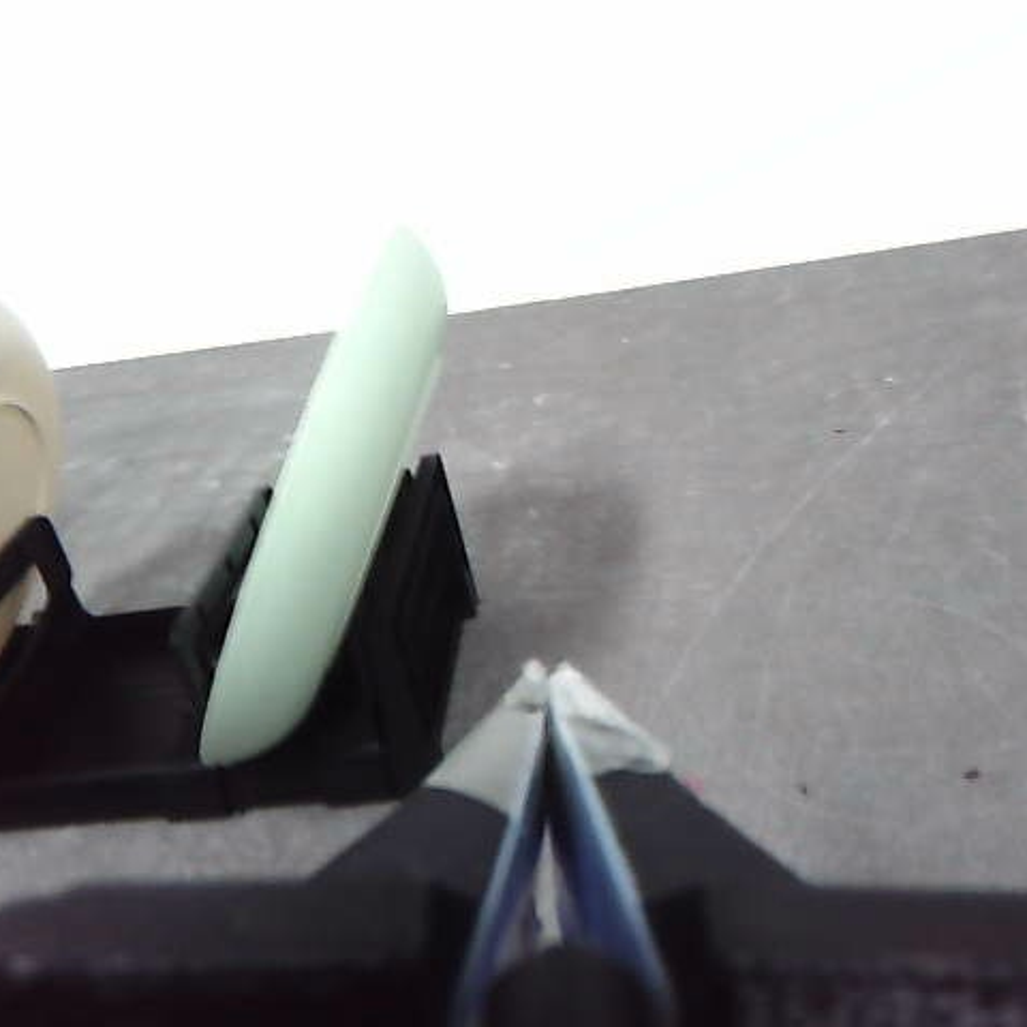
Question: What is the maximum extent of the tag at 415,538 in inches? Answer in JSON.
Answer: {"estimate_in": null}

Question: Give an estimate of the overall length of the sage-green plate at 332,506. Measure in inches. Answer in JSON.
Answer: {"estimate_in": 6.8}

